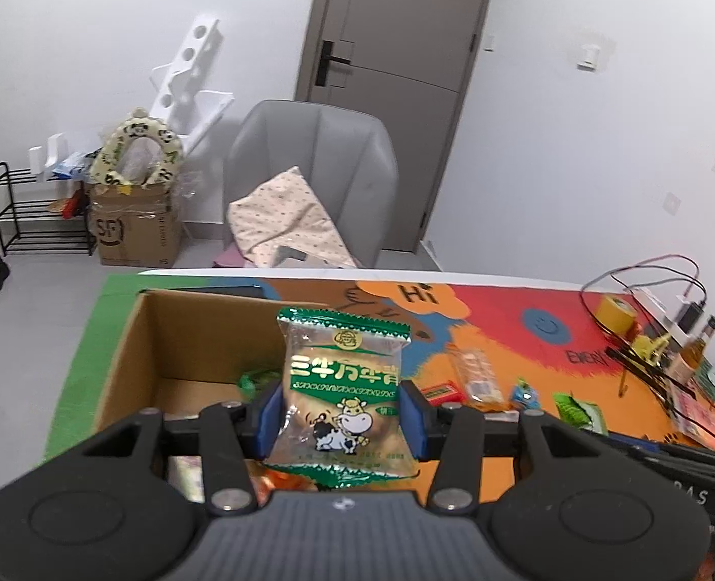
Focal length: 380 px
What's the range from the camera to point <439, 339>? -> 18.0 in.
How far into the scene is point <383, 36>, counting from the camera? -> 59.4 in.
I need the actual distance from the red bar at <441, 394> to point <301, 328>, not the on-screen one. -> 9.4 in.
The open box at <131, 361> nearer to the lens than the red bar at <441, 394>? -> Yes.
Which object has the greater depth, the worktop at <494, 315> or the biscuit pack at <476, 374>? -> The worktop.
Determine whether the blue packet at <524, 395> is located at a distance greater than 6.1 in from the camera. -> Yes.
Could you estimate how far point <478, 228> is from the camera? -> 66.0 in.
